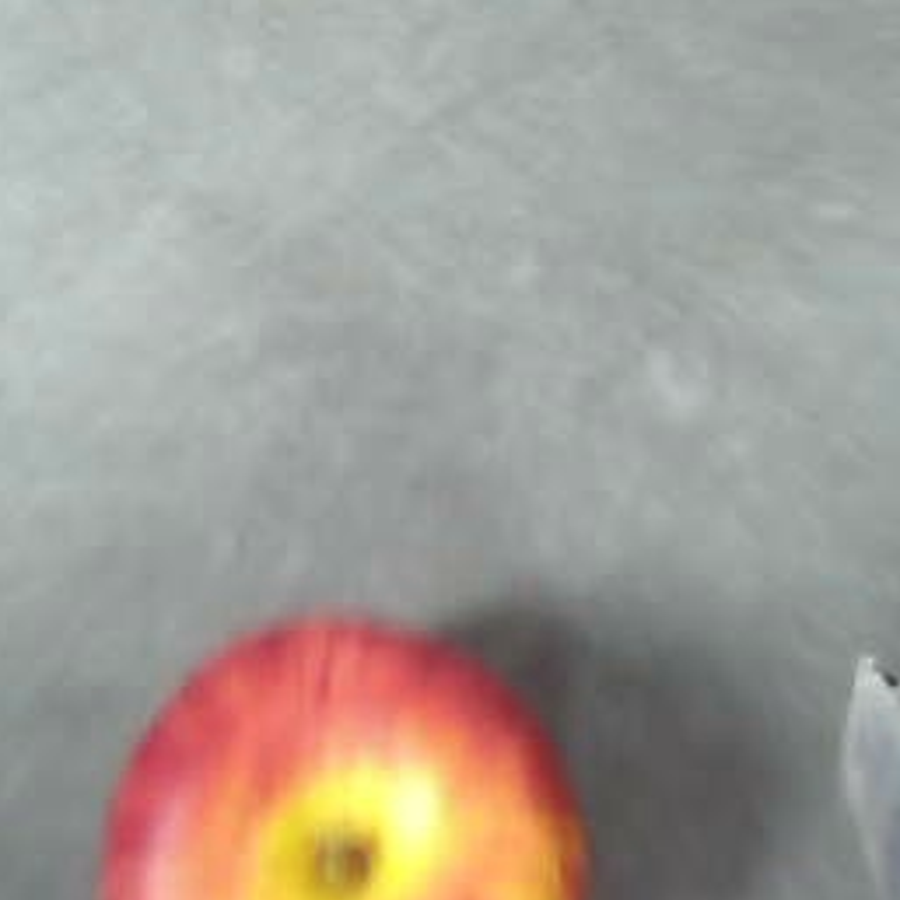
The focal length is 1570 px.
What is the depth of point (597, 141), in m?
0.306
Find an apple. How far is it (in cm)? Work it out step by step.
Pixel: (341, 894)
Edge pixels: (103, 878), (583, 878)
Span in the image = 583 - 103 = 480 px
Real span ≈ 6.5 cm
Depth = focal length × real span / span in the image = 1570 × 6.5 / 480 = 21.3 cm
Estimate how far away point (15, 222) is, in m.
0.330
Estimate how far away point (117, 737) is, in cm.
28.6
